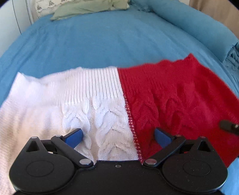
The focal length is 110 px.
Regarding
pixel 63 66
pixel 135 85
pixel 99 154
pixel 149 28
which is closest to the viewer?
pixel 99 154

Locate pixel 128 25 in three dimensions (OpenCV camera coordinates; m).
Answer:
(0.045, -0.378, 0.438)

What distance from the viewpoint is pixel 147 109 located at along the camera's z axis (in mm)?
172

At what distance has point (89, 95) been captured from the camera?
0.180 m

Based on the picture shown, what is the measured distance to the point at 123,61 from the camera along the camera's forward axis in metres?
0.268

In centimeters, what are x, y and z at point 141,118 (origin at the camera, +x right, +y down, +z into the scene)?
(3.4, 2.1, 16.4)

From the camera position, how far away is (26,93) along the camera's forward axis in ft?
0.586

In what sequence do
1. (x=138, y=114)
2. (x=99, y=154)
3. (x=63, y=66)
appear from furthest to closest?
(x=63, y=66)
(x=138, y=114)
(x=99, y=154)

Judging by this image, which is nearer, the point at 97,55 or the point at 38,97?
the point at 38,97

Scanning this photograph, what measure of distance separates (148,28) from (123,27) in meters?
0.121

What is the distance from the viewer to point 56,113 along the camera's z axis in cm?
16.0

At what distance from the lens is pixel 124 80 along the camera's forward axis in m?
0.201

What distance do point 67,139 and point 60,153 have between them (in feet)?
0.090

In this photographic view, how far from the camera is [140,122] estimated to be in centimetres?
16.0

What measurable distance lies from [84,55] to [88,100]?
17.4cm

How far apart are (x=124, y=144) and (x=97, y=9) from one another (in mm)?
981

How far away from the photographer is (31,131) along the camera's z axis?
0.139 metres

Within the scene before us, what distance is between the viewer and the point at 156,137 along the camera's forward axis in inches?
5.26

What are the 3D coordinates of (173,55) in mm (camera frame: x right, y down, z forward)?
(175, -155, 301)

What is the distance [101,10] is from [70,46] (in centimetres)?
66.9

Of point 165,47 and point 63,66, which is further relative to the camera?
point 165,47

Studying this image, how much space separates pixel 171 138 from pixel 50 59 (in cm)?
35.8

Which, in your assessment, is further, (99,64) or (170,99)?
(99,64)
